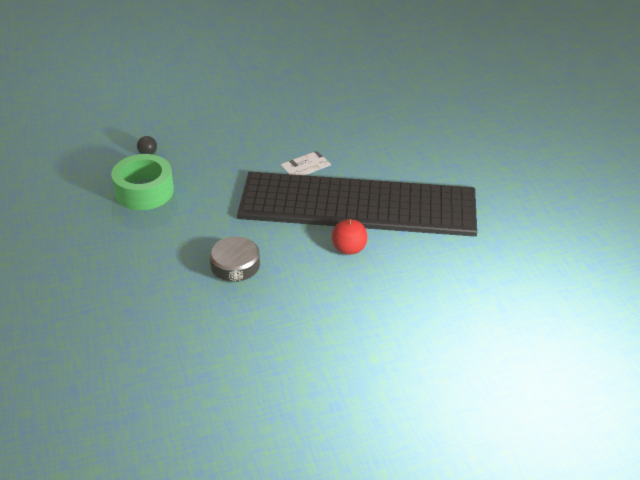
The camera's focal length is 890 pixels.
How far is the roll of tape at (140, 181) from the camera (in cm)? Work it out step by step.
Real size ≈ 10.5 cm
Opposite edges: (114, 187), (171, 176)
Size in the image = √((171 − 114)² + (187 − 176)²) = 58 px
Depth = focal length × real size / size in the image = 890 × 10.5 / 58 = 161.1 cm
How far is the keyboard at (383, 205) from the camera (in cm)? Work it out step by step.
Real size ≈ 42.9 cm
Opposite edges: (242, 195), (475, 212)
Size in the image = √((475 − 242)² + (212 − 195)²) = 234 px
Depth = focal length × real size / size in the image = 890 × 42.9 / 234 = 163.2 cm
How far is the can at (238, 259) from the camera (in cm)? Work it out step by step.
Real size ≈ 8.2 cm
Opposite edges: (210, 259), (259, 259)
Size in the image = 259 − 210 = 49 px
Depth = focal length × real size / size in the image = 890 × 8.2 / 49 = 148.9 cm
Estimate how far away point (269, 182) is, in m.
1.686
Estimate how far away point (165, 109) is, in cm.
189.2
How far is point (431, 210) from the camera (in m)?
1.627
